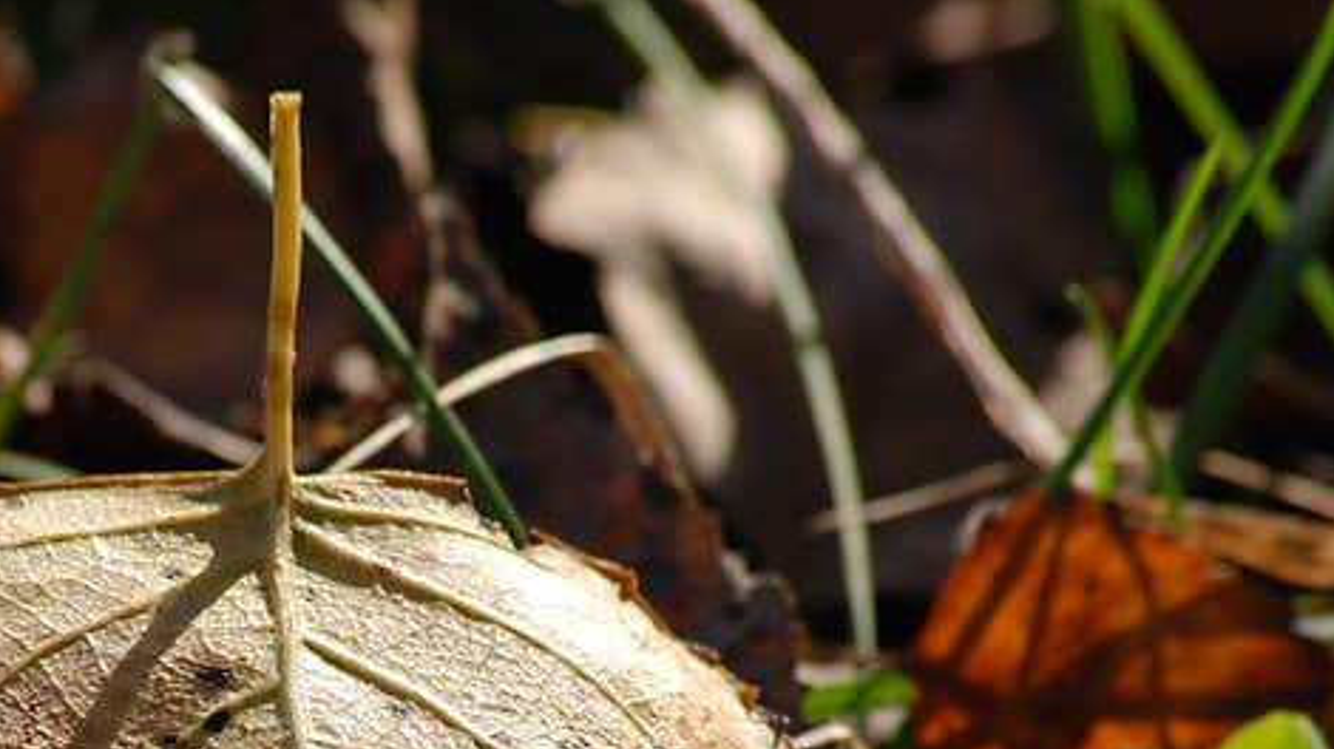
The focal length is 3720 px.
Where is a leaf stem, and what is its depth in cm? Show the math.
Pixel: (282, 296)
Edges: (276, 500), (288, 95)
Size in the image = √((288 − 276)² + (500 − 95)²) = 405 px
Actual size ≈ 2.3 cm
Depth = focal length × actual size / size in the image = 3720 × 2.3 / 405 = 21.1 cm
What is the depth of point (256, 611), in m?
0.20
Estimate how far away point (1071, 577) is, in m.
0.26
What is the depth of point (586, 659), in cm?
20.4
